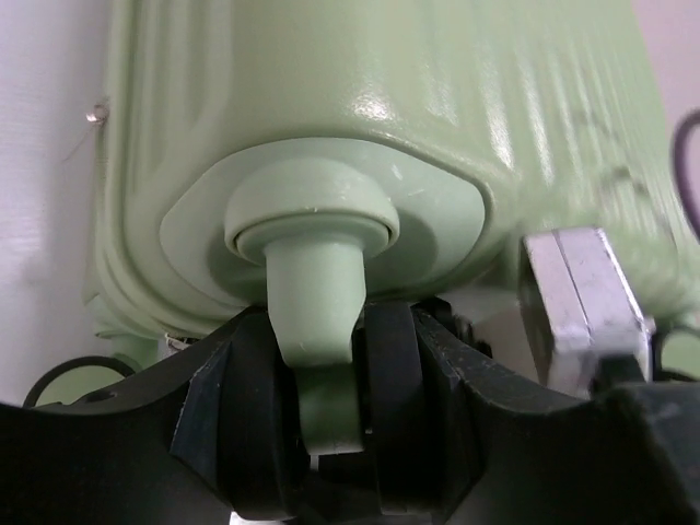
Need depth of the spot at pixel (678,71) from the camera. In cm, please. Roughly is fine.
61 cm
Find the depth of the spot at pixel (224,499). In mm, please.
97 mm
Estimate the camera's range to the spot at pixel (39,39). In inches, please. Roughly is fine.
11 in
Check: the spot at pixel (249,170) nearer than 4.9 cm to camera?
No
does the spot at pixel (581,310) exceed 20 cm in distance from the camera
No
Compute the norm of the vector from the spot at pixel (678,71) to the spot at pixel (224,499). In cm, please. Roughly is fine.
80 cm
